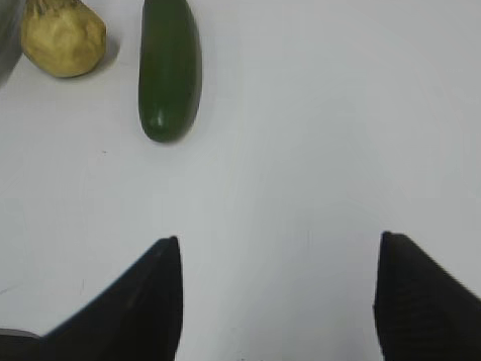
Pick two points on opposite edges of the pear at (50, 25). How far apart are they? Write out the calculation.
Real span ≈ 6.1 cm
Edge pixels: (22, 49), (80, 0)
Span in pixels = √((80 − 22)² + (49 − 0)²) = 76 px
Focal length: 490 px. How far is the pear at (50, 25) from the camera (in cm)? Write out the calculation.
Distance = focal length × real span ÷ span in pixels = 490 × 6.1 ÷ 76 = 39.3 cm
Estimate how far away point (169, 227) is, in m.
0.361
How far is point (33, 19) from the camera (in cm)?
39.3
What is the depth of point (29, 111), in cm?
41.4
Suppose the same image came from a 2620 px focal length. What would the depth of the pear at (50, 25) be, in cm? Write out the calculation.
Distance = focal length × real span ÷ span in pixels = 2620 × 6.1 ÷ 76 = 210.3 cm
